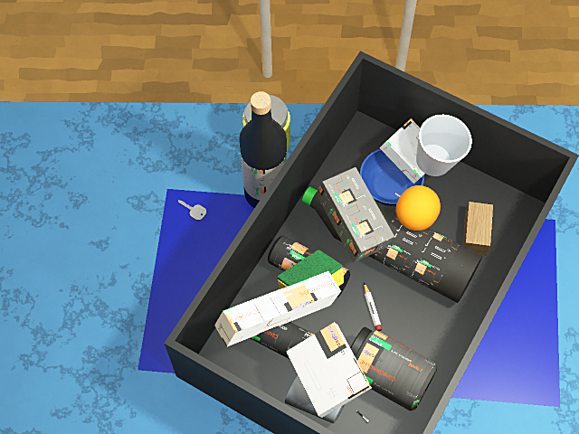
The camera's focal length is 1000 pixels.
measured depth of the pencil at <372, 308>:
5.5 feet
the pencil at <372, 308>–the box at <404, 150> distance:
0.9 feet
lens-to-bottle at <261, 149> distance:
5.2 feet
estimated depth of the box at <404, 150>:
5.6 feet
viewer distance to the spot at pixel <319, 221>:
5.7 feet
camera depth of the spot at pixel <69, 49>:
9.7 feet
